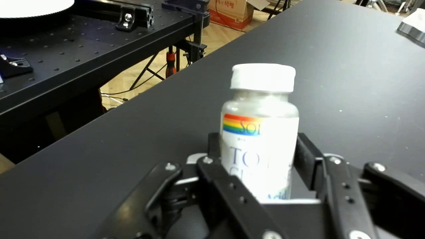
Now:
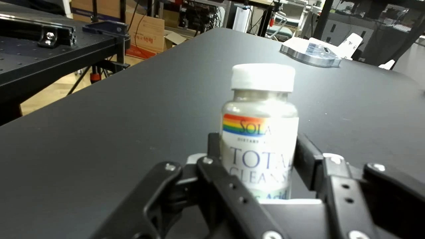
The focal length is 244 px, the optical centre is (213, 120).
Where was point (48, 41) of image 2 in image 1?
[126, 24]
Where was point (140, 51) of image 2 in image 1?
[220, 16]
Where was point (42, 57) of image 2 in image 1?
[118, 43]
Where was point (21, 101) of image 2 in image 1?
[99, 86]
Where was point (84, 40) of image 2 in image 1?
[162, 20]
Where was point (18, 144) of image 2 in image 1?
[79, 162]
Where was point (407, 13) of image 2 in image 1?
out of view
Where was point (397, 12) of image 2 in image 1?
out of view
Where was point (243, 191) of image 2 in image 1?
on the gripper
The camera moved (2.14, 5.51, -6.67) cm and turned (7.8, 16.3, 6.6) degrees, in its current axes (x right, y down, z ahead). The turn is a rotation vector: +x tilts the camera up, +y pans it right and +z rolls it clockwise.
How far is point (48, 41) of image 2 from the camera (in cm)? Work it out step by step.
Same point in image 1: (126, 24)
Lens distortion: small
Without the rotation = (126, 24) rotated by (-7.8, -16.3, -6.6) degrees = (32, 64)
Disparity in y = 64 − 41 = 23 px
Pixels from centre = 64 − 120 = -56 px
Depth = (focal length × move down − pixels from centre × move ahead) ÷ disparity = (244 × 5.51 − (-56) × (-6.67)) ÷ 23 = (1344.44 − 373.52) ÷ 23 = 970.92 ÷ 23 = 42.2 cm
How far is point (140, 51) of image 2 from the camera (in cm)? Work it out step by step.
Same point in image 1: (220, 16)
Lens distortion: small
Without the rotation = (220, 16) rotated by (-7.8, -16.3, -6.6) degrees = (140, 54)
Disparity in y = 54 − 51 = 3 px, too small to triangulate
Depth by eye ≈ 254.5 cm
